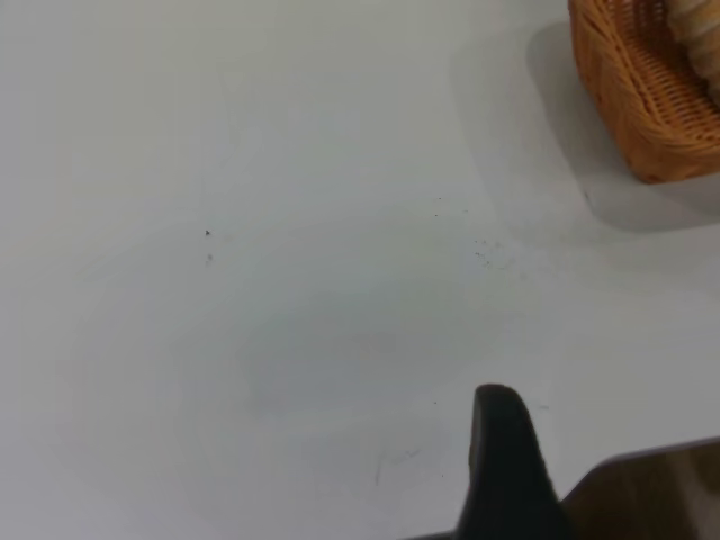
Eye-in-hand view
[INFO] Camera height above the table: 16.7 in.
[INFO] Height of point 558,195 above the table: 0.0 in.
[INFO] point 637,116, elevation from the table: 3.6 in.
